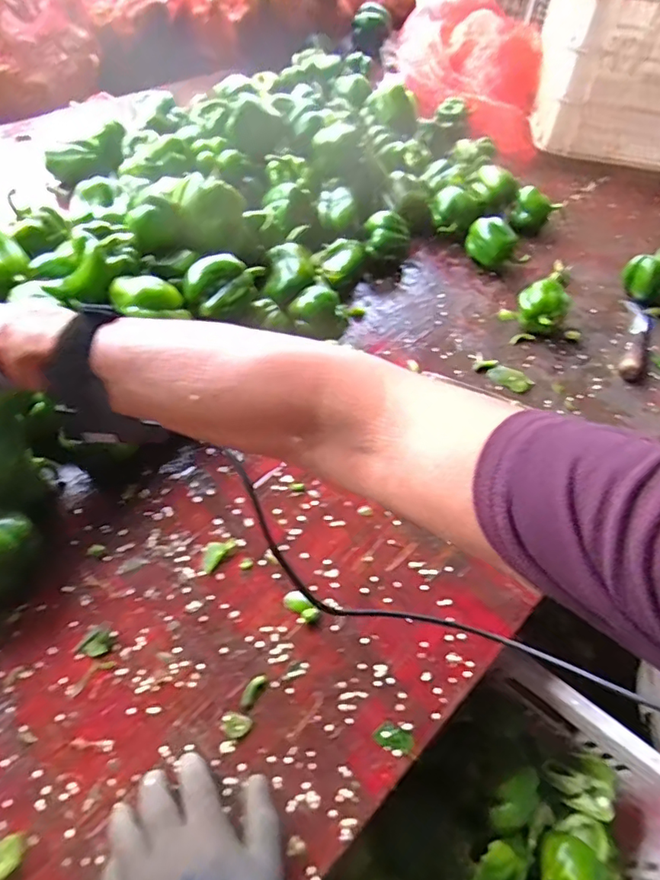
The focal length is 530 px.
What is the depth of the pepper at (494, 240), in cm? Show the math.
Opposite edges: (471, 224), (509, 260)
True span ~ 8.0 cm
Span in pixels = sqrt((509 - 471)**2 + (260 - 224)**2) = 52 px
Distance = focal length * true span / span in pixels = 530 * 8.0 / 52 = 81.5 cm
